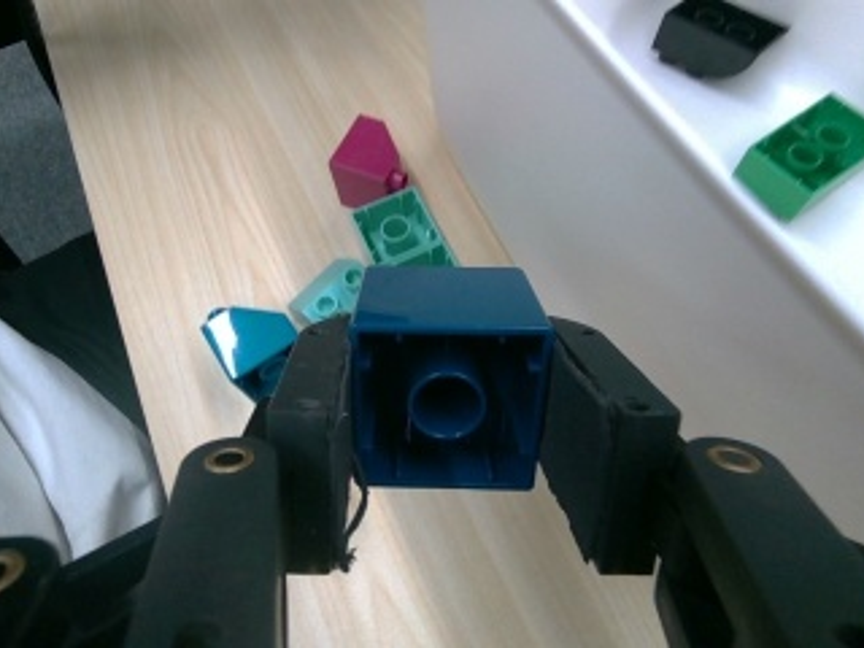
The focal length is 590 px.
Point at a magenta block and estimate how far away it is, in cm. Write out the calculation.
Pixel: (368, 174)
Edge pixels: (351, 131), (378, 199)
Size in pixels = √((378 − 351)² + (199 − 131)²) = 73 px
Real size ≈ 3.4 cm
Depth = focal length × real size ÷ size in pixels = 590 × 3.4 ÷ 73 = 27.5 cm
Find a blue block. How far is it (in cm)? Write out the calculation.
Pixel: (249, 333)
Edge pixels: (230, 379), (257, 311)
Size in pixels = √((257 − 230)² + (379 − 311)²) = 73 px
Real size ≈ 2.9 cm
Depth = focal length × real size ÷ size in pixels = 590 × 2.9 ÷ 73 = 23.4 cm
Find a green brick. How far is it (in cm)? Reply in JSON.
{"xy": [824, 144], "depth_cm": 23.6}
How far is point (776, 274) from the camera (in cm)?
10.2
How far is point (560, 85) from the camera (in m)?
0.14
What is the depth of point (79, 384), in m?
0.31
